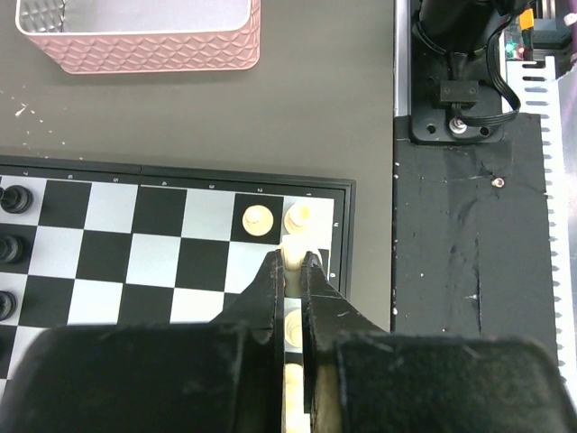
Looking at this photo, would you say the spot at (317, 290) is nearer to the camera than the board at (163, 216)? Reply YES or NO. YES
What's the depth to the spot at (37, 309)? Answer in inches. The spot at (37, 309) sits about 9.6 in away.
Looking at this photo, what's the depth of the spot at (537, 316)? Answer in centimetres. 25.0 cm.
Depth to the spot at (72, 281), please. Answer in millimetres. It's roughly 248 mm from the lens.
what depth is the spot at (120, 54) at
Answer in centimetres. Depth: 26.8 cm.
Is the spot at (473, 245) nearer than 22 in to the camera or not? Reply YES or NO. YES
